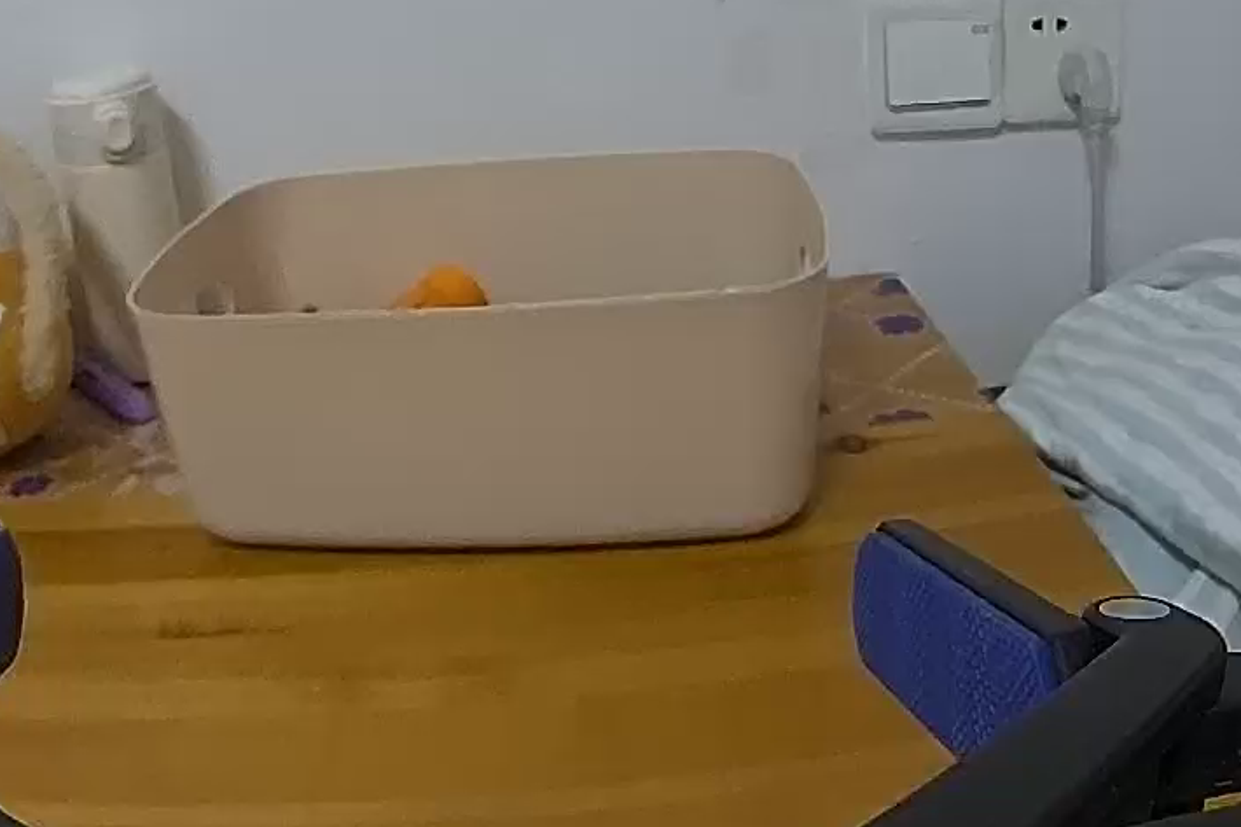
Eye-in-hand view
<question>one word, left or right: which side of the beige container located at (633, 387) is the socket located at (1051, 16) on in the picture?</question>
<answer>right</answer>
<question>is the beige container located at (633, 387) more than 170mm across</question>
<answer>Yes.</answer>
<question>In terms of the image's left and right, which way does the bottle go to reach the socket?</question>
<answer>right</answer>
<question>From the camera's point of view, does the beige container located at (633, 387) need to move closer or farther to get to the socket?</question>
<answer>farther</answer>
<question>What vertical direction in the picture is the beige container located at (633, 387) from the bottle, up or down?</question>
<answer>down</answer>
<question>Toward the socket, does the beige container located at (633, 387) need to move up or down in the image?</question>
<answer>up</answer>
